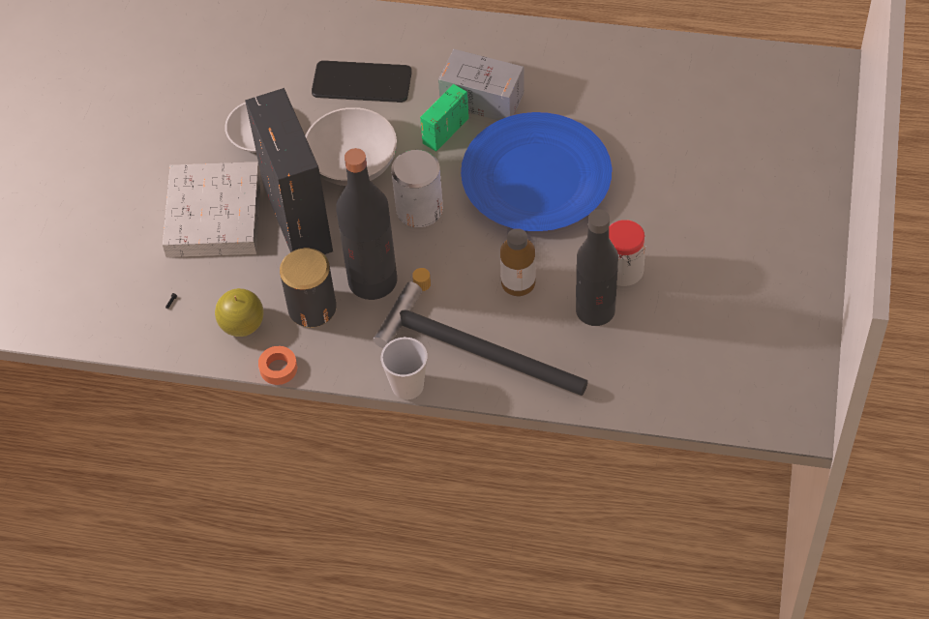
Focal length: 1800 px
The box at (212, 209) has a depth from the camera of nine feet.
The depth of the can at (417, 188) is nine feet.
Along the camera's viewing axis, the bottle at (596, 273) is eight feet out.
The point at (255, 217) appears at a camera distance of nine feet.
The camera is separated from the point at (640, 227) by nine feet.
